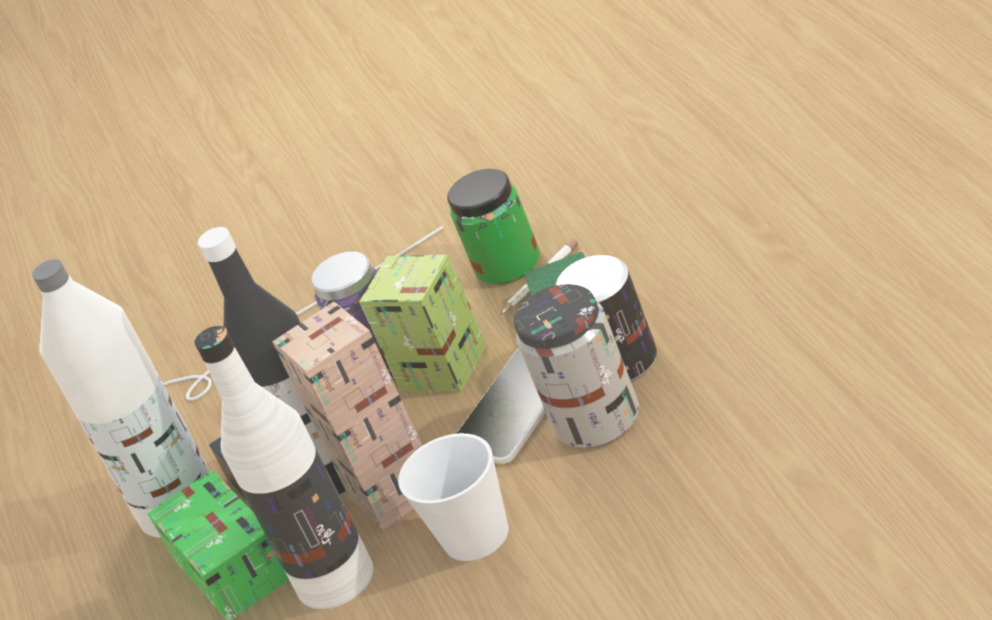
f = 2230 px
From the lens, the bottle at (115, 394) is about 2.11 metres away.
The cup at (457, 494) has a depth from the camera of 1.98 metres.
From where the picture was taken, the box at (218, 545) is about 2.08 metres away.
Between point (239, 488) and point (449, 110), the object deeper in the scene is point (449, 110).
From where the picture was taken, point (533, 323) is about 2.05 metres away.
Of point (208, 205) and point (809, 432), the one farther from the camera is point (208, 205).
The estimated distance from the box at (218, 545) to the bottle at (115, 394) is 0.18 metres.
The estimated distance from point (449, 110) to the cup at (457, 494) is 0.81 metres.
